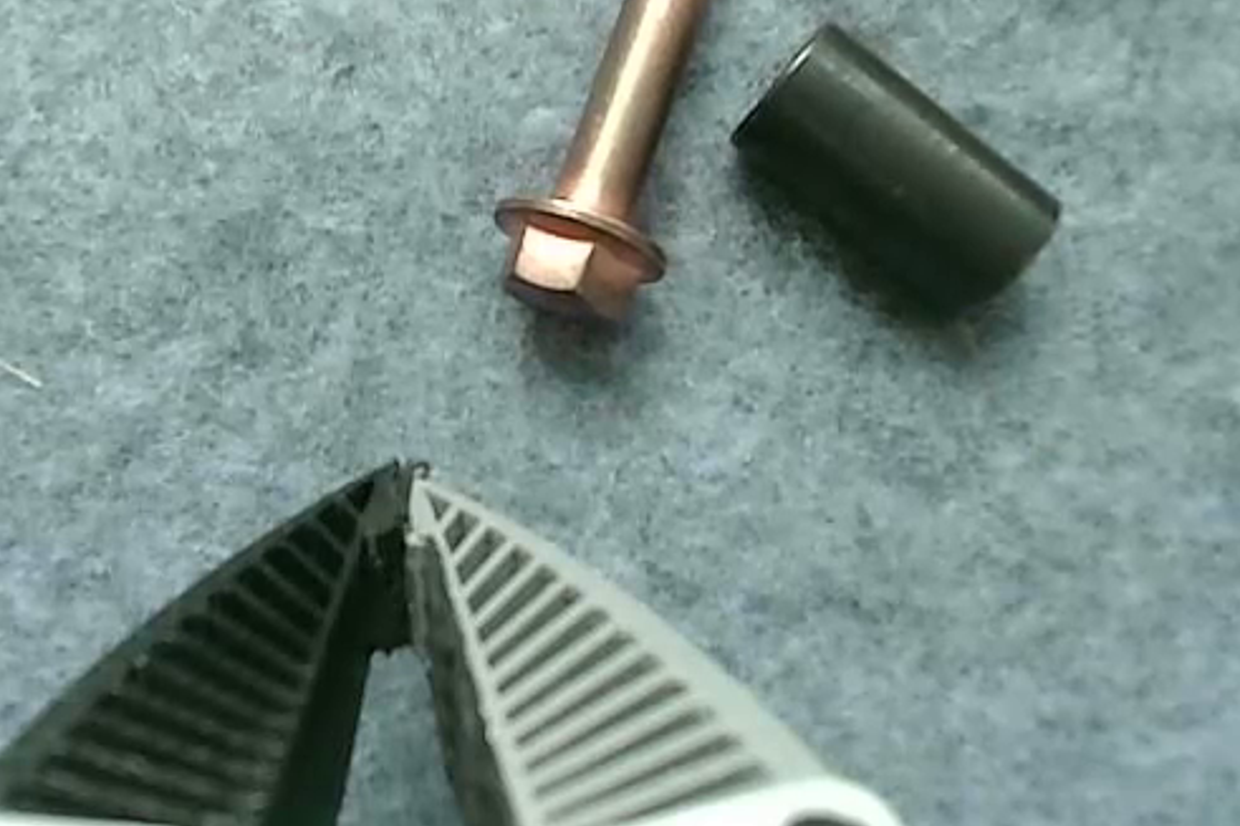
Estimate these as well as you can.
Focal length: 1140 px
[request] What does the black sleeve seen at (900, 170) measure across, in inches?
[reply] approx. 0.7in
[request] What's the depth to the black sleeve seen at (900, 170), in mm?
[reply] approx. 127mm
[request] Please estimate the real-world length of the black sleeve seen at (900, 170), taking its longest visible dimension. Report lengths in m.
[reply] approx. 0.034m
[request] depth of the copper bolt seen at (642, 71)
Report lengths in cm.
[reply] approx. 13.4cm
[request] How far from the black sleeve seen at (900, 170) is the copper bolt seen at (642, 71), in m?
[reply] approx. 0.031m
